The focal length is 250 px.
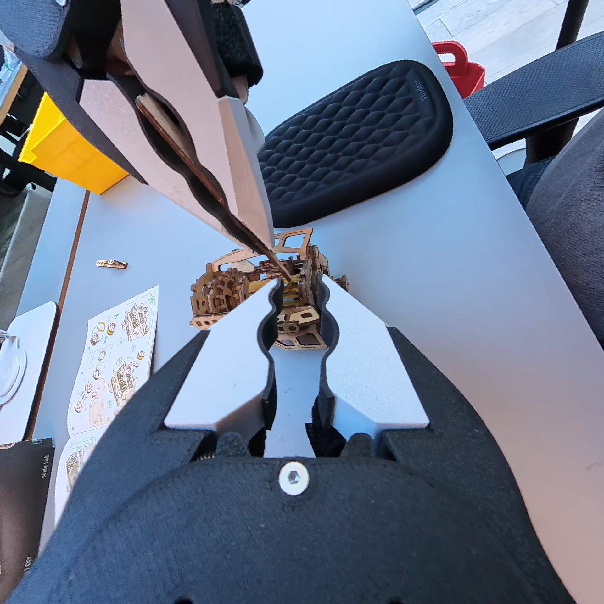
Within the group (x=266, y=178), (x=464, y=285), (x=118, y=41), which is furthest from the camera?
(x=266, y=178)

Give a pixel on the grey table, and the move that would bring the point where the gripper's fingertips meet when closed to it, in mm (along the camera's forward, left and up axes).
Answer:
(408, 294), offset (30, -77, -9)

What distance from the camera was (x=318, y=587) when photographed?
3.8 cm

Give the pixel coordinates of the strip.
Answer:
[279, 266]

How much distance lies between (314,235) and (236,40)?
142 millimetres

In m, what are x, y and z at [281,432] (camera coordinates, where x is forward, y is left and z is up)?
(0.194, 0.016, -0.100)

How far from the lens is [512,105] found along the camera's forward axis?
0.306 meters

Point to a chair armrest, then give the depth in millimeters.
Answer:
[539, 94], 296 millimeters

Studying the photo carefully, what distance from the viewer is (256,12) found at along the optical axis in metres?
0.409

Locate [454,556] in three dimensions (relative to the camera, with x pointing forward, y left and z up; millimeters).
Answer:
(41, -24, -41)

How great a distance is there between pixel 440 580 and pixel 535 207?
0.276 m

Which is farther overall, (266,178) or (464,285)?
(266,178)

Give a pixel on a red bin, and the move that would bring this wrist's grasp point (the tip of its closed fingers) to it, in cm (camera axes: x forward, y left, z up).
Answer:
(461,68), offset (65.6, -50.8, 73.0)

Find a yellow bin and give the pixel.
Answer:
[65, 147]

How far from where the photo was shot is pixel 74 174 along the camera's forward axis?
42.1 centimetres

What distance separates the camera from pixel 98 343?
1.098ft

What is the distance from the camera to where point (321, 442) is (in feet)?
0.583

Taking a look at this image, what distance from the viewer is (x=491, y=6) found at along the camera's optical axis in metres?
1.079

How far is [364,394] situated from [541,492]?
136 millimetres

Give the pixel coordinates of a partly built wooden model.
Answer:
(222,294)

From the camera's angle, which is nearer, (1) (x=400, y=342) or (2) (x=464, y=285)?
(1) (x=400, y=342)

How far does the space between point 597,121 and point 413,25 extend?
188mm

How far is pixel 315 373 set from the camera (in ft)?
0.641
